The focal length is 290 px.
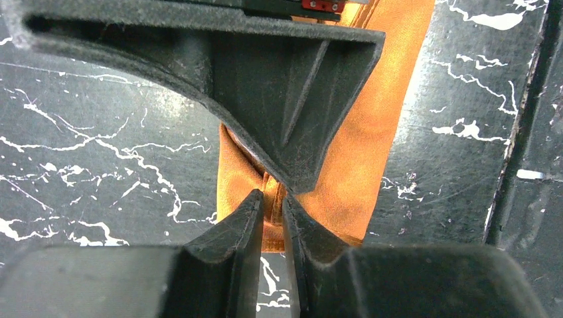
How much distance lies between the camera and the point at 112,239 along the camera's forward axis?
213 millimetres

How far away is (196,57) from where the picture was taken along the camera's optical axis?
77mm

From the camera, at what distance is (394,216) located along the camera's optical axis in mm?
184

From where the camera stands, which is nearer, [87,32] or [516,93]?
[87,32]

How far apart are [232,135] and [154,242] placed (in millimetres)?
105

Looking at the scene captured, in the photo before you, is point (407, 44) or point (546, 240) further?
point (546, 240)

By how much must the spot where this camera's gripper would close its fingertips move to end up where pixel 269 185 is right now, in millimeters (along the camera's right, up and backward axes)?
(-1, 4, -10)

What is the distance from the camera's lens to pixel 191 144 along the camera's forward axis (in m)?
0.195

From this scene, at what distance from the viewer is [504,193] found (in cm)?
17.6

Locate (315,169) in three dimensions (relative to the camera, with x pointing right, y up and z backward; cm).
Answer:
(1.8, -0.4, -13.3)

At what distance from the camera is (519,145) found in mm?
171

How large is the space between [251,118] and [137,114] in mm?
129

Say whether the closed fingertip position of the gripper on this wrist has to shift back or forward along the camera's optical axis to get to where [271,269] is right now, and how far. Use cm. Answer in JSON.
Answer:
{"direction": "forward", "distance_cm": 5.0}

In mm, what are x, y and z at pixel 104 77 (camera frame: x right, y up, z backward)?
(-119, 58, -197)

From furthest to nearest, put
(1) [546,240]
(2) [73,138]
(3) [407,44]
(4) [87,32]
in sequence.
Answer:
(2) [73,138]
(1) [546,240]
(3) [407,44]
(4) [87,32]

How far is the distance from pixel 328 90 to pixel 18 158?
0.239 m

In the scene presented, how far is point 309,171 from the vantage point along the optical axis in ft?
0.435

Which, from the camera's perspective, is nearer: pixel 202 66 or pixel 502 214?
pixel 202 66

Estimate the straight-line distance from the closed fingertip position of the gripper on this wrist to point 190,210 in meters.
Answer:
0.080

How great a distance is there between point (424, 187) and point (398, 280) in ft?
0.553

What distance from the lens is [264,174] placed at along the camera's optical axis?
0.546ft

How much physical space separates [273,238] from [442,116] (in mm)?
126

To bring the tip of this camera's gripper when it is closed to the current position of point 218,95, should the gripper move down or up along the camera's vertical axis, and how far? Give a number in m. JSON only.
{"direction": "up", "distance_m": 0.039}

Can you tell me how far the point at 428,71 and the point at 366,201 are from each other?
86mm

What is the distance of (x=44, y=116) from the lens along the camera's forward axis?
0.207 meters

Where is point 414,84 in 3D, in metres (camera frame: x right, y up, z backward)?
(0.084, 0.047, -0.172)

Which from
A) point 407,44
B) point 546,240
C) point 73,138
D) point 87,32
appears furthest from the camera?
point 73,138
